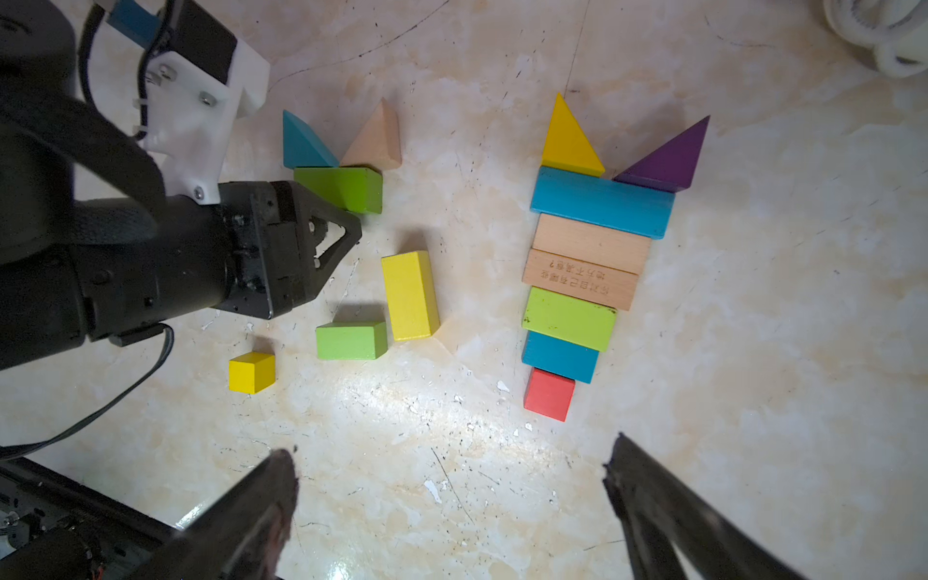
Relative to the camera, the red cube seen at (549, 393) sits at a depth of 23.9 cm.
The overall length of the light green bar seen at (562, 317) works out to 6.1 cm.
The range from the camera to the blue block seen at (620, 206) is 22.2 cm.
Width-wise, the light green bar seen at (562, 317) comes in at 2.9 cm.
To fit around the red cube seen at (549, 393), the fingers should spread 3.2 cm.
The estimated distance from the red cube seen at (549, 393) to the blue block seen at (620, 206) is 13.3 cm.
